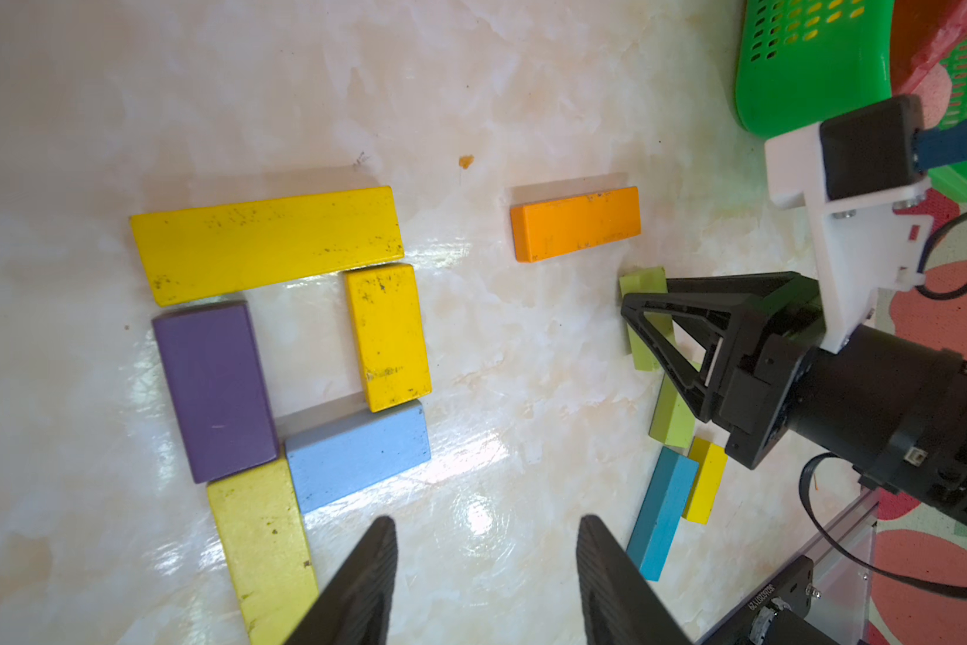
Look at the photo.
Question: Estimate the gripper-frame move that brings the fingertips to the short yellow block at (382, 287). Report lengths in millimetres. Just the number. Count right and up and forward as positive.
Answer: -48, +19, +96

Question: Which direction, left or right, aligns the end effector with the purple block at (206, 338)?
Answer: left

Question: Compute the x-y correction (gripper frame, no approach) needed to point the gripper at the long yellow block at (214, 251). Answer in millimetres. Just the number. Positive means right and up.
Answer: -100, +42

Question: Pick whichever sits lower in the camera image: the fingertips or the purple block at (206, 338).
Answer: the fingertips

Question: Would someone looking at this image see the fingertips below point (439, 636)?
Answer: no

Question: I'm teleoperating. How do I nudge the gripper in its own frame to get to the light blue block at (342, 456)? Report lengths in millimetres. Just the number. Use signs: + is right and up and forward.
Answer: -65, -43, +65

